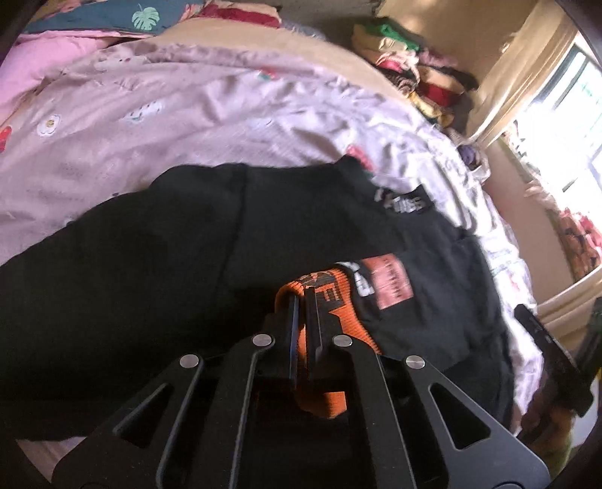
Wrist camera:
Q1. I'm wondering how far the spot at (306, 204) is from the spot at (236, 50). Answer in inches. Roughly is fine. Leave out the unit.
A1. 14

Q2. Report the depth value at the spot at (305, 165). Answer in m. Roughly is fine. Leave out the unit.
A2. 0.24

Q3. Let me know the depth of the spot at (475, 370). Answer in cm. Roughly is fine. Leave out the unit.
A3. 17

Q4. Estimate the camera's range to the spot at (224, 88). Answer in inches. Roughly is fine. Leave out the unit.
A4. 11

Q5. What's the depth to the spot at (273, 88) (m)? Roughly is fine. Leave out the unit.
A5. 0.33

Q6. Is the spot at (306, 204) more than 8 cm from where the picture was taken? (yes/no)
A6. Yes.

